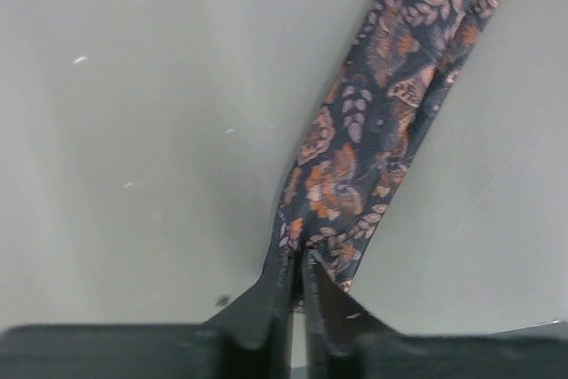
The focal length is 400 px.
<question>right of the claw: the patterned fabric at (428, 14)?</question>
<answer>Yes</answer>
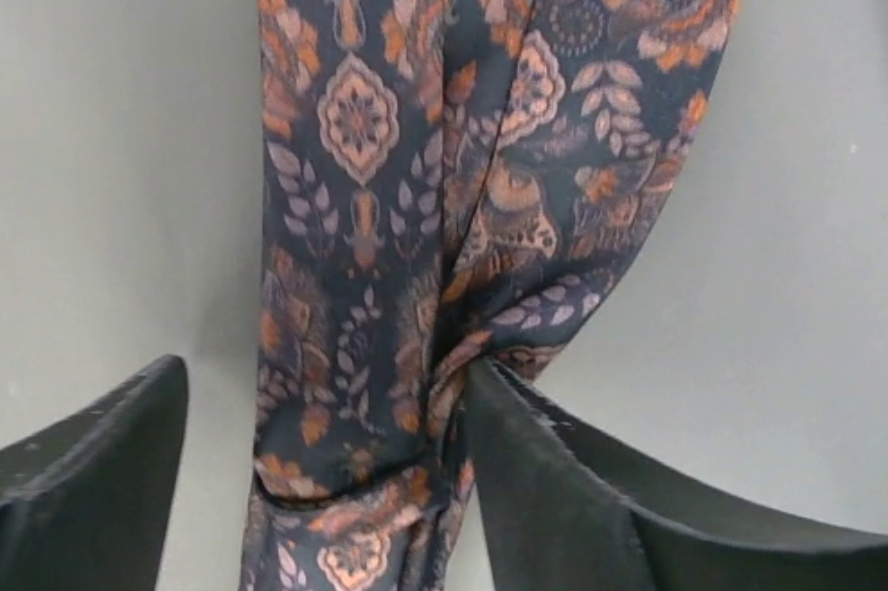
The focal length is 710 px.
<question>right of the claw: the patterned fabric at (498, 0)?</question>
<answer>Yes</answer>
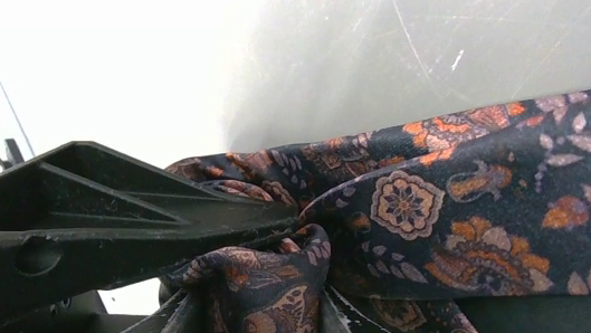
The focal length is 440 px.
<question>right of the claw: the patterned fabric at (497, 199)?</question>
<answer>Yes</answer>
